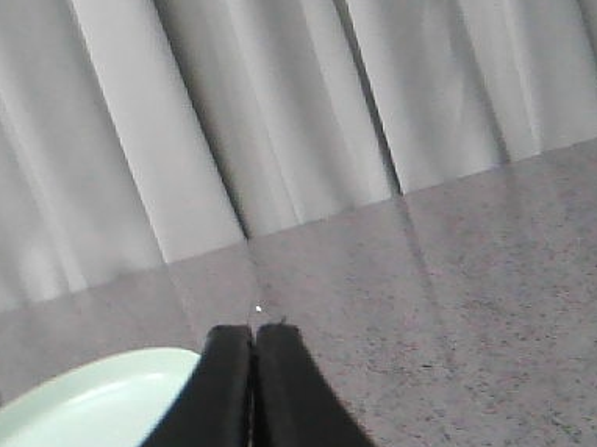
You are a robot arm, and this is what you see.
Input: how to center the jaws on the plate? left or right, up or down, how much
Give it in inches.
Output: 4.8 to the left / 10.1 down
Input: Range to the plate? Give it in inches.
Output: 19.2
